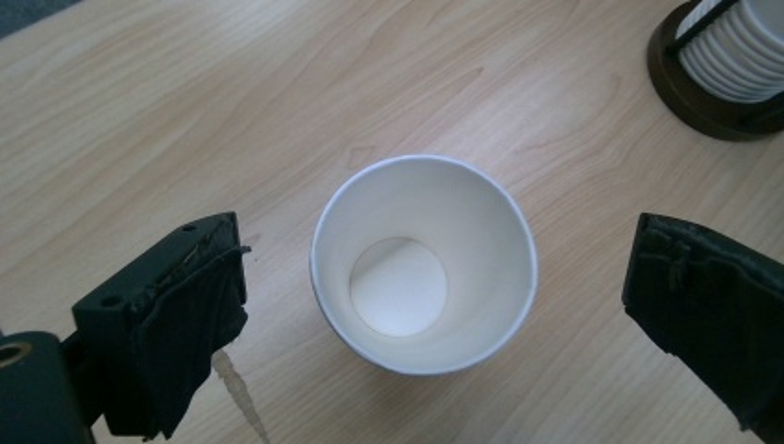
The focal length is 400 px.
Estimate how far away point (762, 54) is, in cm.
22.3
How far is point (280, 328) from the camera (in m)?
0.208
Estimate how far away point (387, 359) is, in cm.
13.0
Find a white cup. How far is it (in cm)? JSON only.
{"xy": [422, 250], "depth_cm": 22.2}
